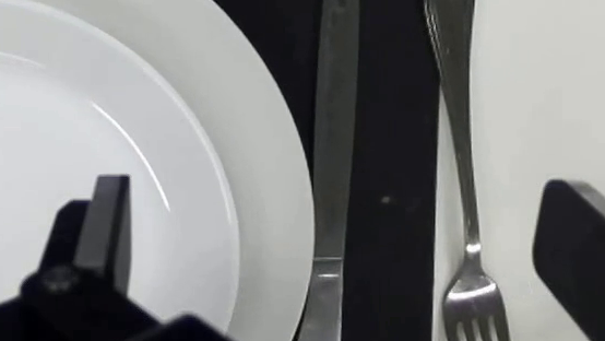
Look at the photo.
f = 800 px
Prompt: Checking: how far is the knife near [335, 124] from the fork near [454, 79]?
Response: 1.8 inches

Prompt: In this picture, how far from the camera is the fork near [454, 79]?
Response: 11.9 inches

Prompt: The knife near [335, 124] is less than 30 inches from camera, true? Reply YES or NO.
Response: YES

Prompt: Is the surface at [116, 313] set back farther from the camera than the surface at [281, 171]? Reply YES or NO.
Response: NO

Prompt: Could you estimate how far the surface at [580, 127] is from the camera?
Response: 12.6 inches

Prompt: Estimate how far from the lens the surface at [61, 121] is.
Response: 10.6 inches

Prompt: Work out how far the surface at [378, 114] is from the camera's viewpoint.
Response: 11.9 inches

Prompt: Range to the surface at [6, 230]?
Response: 11.1 inches

